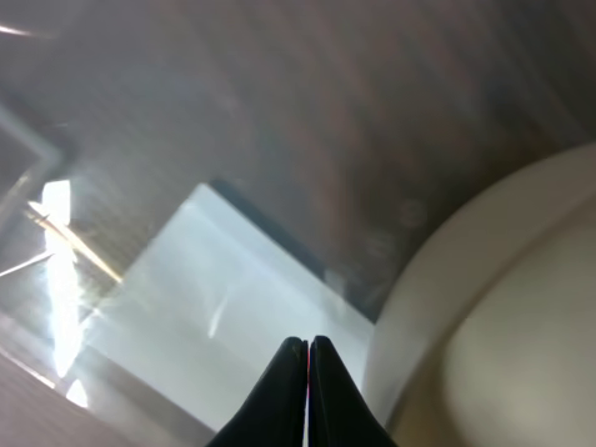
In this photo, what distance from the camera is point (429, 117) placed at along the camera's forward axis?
130mm

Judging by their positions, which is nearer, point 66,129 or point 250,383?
point 66,129

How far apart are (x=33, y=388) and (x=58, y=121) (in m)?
0.100

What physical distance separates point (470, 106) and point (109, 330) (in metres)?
0.147

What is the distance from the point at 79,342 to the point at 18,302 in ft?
0.083

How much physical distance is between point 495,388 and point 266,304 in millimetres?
89

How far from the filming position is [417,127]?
0.131m

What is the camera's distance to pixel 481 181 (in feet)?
0.443

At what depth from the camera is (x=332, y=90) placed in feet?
0.419

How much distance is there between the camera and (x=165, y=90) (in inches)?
5.08

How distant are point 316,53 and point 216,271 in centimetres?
8.0

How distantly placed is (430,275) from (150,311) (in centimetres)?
9.9

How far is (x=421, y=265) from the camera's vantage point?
139 mm

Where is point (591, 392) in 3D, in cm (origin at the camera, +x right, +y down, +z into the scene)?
(11.0, 6.3, 14.9)

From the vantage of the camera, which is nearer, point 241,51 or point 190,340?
point 241,51

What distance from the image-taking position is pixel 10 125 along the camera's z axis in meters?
0.130

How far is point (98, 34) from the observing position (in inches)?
4.91

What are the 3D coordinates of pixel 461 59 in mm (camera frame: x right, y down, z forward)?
(52, -52, 127)

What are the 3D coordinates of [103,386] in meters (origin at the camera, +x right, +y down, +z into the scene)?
(-0.073, 0.061, 0.152)

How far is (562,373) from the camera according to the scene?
14.6cm
